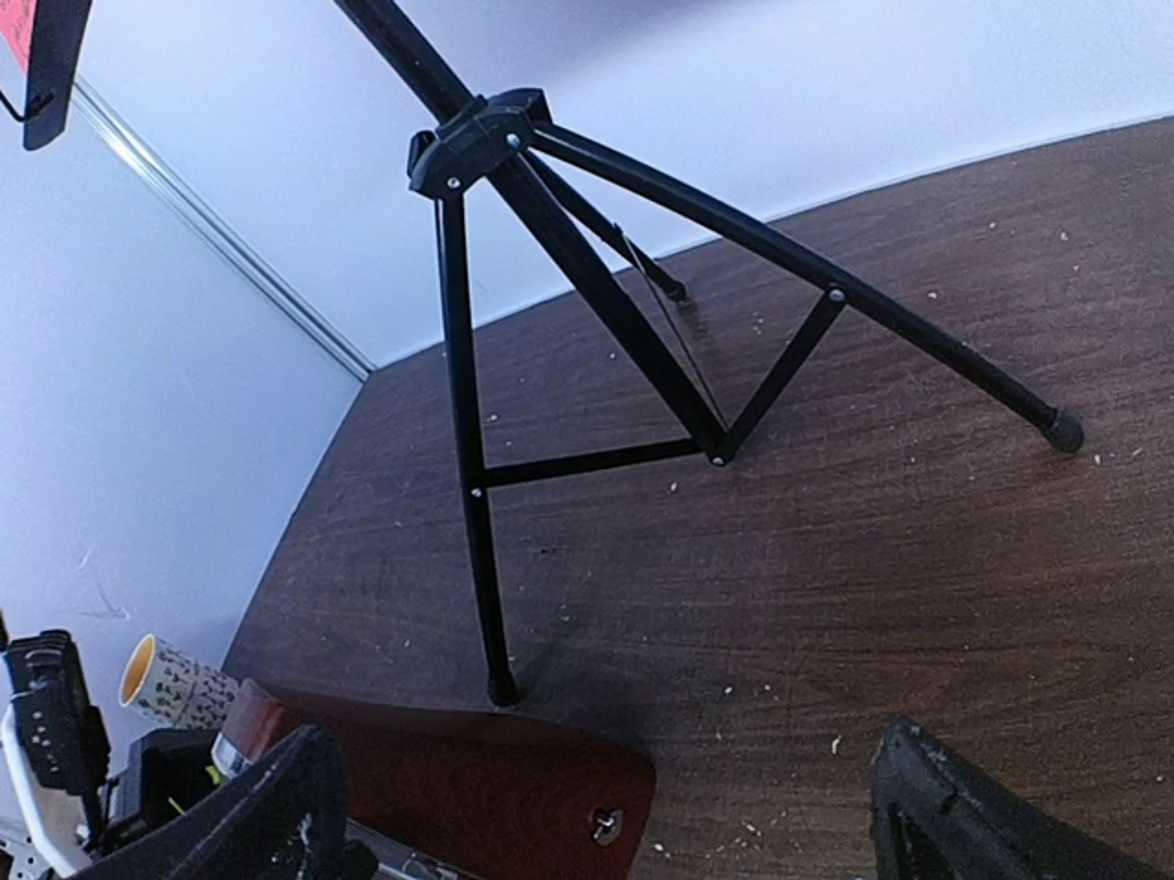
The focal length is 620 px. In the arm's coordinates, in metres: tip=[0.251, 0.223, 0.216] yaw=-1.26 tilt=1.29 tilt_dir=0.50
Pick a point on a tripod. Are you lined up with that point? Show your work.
Tripod: at (490, 578)
Going straight down, the gripper lands at: (871, 852)
Offset right in the picture ≈ -0.150 m
Offset up in the picture ≈ 0.160 m
Picture right, in the arm's axes = (cos(yaw), sin(yaw)) = (cos(-1.26), sin(-1.26)) = (0.306, -0.952)
Picture up, in the arm's axes = (-sin(yaw), cos(yaw)) = (0.952, 0.306)
Move = offset right × picture right + offset up × picture up = -0.150 × (0.306, -0.952) + 0.160 × (0.952, 0.306) = (0.106, 0.192) m
New position = tip + move = (0.251, 0.223) + (0.106, 0.192) = (0.357, 0.415) m
Length of the move = √(0.106² + 0.192²) = 0.219 m
Lined up (within 0.02 m)? 0.219 ≥ 0.02, so no
